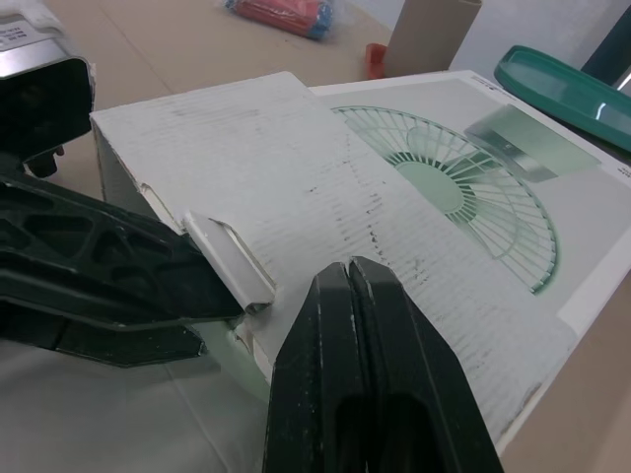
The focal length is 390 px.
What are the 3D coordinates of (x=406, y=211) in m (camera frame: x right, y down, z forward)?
(0.031, -0.009, 0.130)

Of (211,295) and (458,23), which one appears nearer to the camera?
(211,295)

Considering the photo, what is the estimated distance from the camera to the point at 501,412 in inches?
3.59

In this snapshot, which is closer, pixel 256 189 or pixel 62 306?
pixel 62 306

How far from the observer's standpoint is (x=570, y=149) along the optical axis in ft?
0.69

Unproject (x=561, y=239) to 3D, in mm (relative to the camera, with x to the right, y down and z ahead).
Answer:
(95, 1, 147)

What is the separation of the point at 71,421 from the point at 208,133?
0.11 m

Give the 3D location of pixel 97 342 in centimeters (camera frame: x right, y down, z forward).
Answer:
(-6.5, 3.1, 11.5)

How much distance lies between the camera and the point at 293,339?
7.2 centimetres

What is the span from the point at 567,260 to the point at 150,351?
0.15 metres

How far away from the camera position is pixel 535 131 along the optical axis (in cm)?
21.5

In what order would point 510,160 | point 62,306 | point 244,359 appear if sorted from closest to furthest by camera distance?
1. point 62,306
2. point 244,359
3. point 510,160

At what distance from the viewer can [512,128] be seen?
20.8cm

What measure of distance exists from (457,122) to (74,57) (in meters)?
0.17

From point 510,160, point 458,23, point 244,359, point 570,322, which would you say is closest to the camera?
point 244,359

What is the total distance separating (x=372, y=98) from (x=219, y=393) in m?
0.15

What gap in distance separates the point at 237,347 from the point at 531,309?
0.09 meters

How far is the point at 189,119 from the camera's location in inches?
5.22

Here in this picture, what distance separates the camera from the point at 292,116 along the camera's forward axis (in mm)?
151

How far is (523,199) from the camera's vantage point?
160 mm

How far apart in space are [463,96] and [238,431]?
0.21 metres

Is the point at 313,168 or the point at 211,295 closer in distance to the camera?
the point at 211,295

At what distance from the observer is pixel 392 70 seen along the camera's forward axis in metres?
0.40
